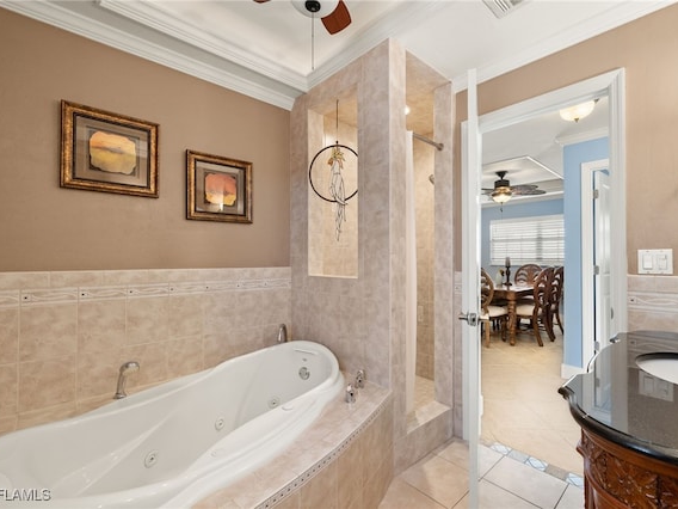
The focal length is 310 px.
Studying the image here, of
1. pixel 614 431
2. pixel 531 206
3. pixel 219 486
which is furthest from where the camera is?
pixel 531 206

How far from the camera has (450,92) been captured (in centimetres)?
220

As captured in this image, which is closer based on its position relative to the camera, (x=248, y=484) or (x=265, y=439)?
(x=248, y=484)

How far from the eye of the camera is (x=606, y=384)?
805 millimetres

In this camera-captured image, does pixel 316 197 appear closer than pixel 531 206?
Yes

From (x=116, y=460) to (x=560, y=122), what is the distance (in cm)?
399

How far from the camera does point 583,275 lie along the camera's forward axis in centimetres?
306

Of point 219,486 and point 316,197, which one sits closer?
point 219,486

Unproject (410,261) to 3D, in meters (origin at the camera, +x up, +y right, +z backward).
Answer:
(-0.04, 0.47, -2.03)

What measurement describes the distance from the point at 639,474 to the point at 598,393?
0.20 m

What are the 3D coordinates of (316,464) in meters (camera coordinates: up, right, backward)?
(-0.75, -0.08, -1.12)

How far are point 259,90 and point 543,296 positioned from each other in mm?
4442

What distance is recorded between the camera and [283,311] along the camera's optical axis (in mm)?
2496

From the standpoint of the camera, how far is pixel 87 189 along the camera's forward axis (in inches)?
67.6

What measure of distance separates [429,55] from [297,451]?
2.28 metres

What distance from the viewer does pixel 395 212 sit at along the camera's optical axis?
1.85 meters

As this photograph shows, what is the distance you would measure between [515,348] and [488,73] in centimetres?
347

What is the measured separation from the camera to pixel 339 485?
47.9 inches

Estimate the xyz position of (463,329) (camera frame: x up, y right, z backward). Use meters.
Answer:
(-0.49, 0.83, -2.02)

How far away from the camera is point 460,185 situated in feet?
7.04

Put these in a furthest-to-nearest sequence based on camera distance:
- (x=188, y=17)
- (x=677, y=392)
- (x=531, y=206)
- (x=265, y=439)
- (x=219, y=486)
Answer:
1. (x=531, y=206)
2. (x=188, y=17)
3. (x=265, y=439)
4. (x=219, y=486)
5. (x=677, y=392)

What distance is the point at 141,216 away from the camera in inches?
74.6

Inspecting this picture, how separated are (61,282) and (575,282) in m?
4.15
